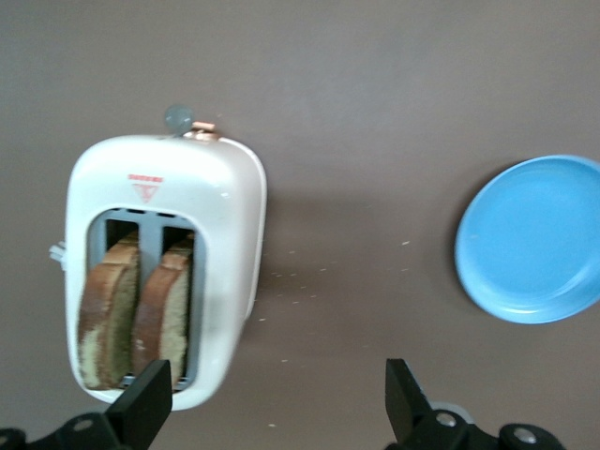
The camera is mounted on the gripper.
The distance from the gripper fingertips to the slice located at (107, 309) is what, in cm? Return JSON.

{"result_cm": 14}

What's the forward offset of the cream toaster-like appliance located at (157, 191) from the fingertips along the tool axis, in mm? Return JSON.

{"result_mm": 97}

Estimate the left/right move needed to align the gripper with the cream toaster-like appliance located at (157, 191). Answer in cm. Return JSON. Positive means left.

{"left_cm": 9}

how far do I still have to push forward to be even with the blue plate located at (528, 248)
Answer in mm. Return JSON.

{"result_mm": 270}

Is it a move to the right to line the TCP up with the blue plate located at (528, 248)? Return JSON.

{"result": true}

